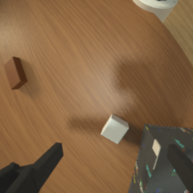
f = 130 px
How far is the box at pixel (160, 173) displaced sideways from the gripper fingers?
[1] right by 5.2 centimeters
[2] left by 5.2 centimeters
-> [1]
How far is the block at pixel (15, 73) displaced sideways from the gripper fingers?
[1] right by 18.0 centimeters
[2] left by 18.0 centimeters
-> [2]
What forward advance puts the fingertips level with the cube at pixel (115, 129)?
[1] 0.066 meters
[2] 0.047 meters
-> [1]
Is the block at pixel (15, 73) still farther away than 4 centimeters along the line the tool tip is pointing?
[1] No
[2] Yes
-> [2]
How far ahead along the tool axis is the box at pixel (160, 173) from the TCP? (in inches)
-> 0.4 inches
